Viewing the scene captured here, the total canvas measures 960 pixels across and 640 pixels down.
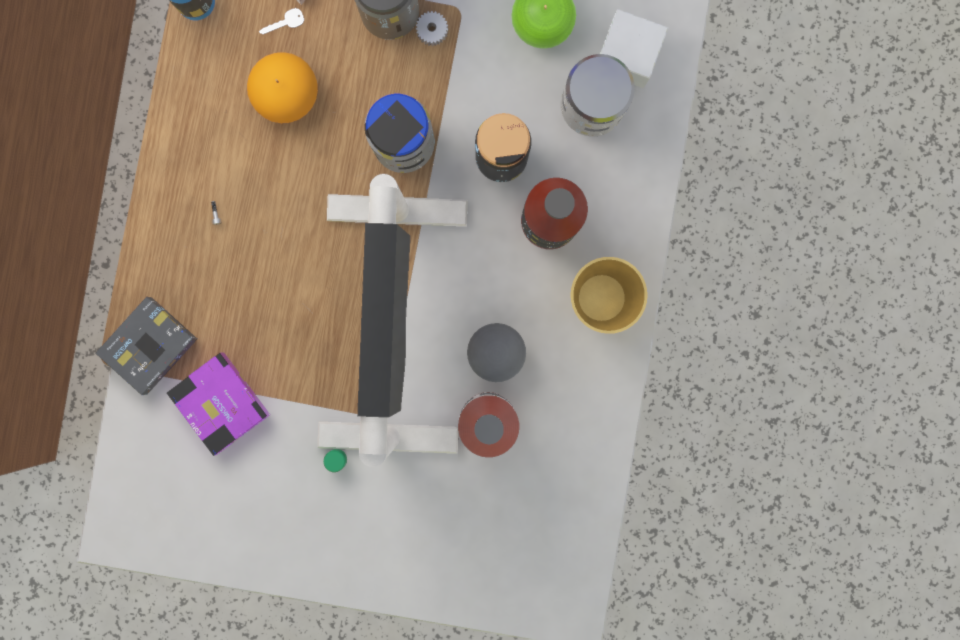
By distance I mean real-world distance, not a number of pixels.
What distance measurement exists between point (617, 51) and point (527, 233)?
225 millimetres

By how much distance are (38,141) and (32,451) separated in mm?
554

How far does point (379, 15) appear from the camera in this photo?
1.50 metres

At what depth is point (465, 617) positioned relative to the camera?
1598 mm

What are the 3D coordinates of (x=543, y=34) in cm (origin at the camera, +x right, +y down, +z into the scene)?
(7.1, -31.7, 155.2)

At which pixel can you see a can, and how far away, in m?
[597,94], 1.498 m

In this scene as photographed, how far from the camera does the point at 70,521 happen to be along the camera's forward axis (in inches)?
98.83

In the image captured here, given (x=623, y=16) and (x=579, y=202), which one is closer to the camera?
(x=579, y=202)

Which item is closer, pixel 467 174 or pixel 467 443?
pixel 467 443

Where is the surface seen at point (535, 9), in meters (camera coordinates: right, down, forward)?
(0.061, -0.343, 1.544)

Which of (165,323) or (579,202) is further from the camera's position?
(165,323)

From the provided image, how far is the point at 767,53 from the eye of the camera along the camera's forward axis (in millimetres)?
2526

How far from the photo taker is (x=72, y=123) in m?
2.28

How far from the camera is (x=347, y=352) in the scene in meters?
1.60

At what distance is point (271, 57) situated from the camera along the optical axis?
60.96 inches

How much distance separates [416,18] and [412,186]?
19.0 cm

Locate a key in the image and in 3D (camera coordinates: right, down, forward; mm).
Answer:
(288, 20), at (-220, -344, 1606)

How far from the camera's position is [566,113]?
5.124 feet

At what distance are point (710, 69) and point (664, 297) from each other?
421 mm
